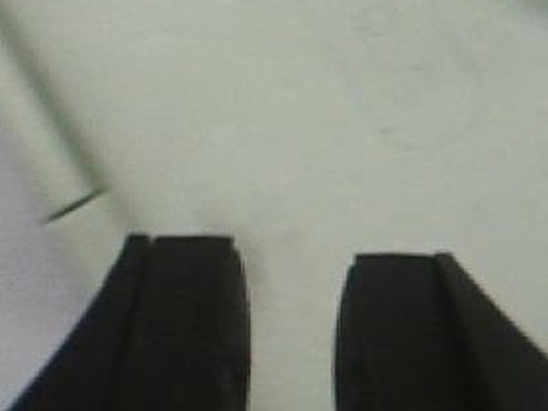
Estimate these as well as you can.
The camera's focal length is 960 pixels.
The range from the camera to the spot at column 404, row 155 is 222 millimetres.
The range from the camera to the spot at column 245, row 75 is 228 millimetres.
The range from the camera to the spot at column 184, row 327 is 98 millimetres.
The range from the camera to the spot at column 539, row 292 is 218 millimetres.
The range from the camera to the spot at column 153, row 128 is 232 millimetres.
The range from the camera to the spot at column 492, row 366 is 88 millimetres.
